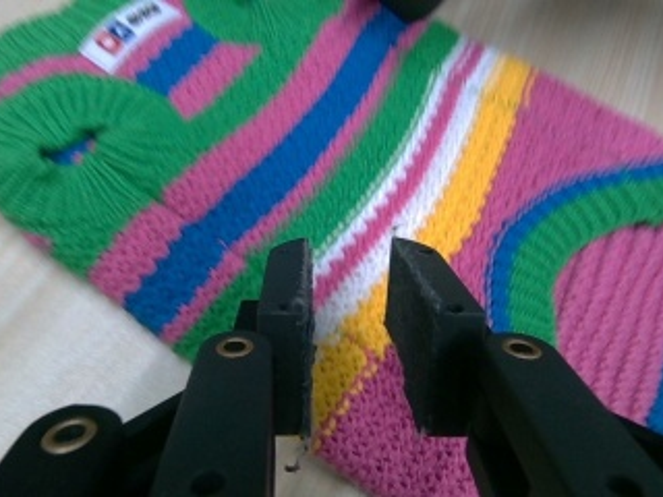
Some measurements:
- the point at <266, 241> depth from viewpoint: 5.3 inches
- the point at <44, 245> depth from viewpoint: 5.0 inches
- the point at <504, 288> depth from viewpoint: 5.5 inches
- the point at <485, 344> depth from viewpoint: 2.9 inches
